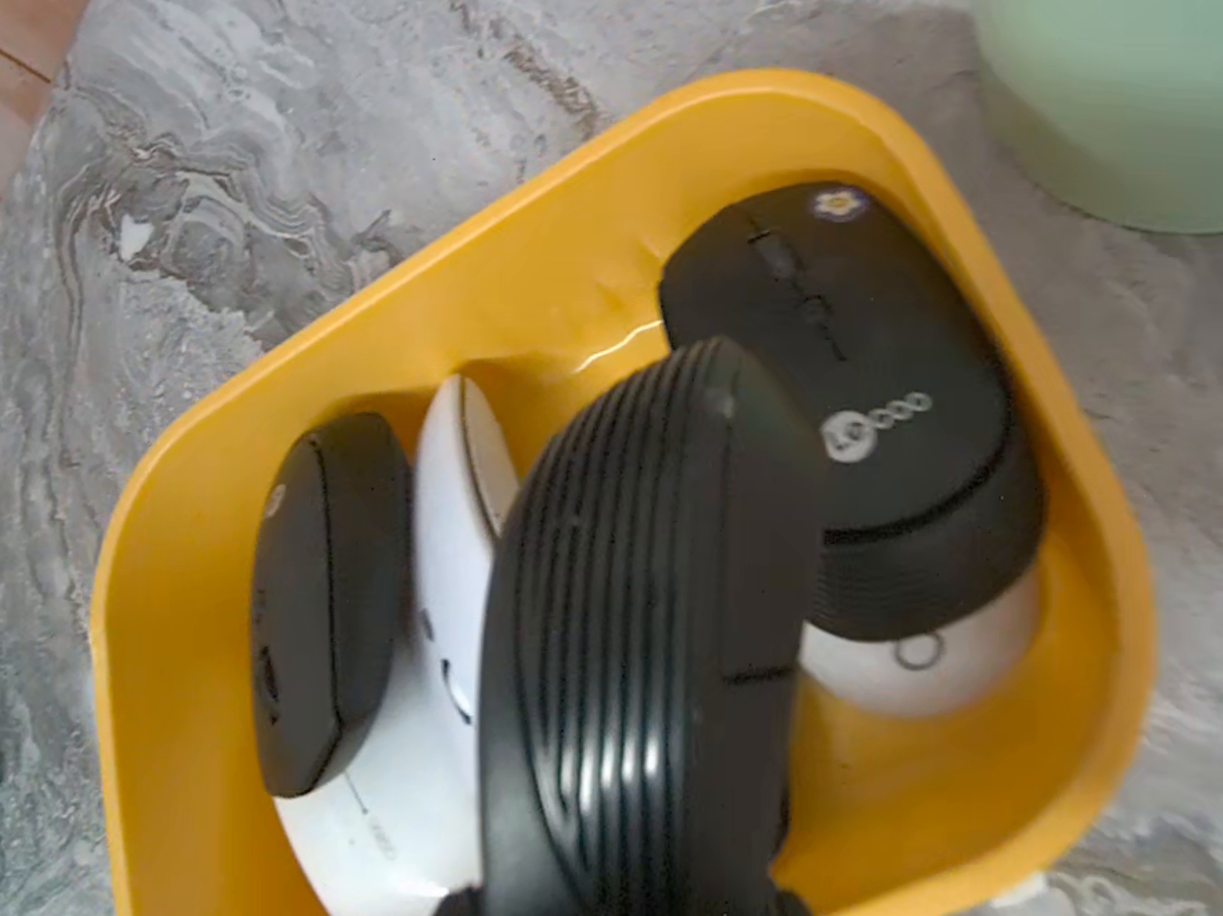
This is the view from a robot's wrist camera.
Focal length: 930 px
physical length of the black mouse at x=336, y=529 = 9 cm.
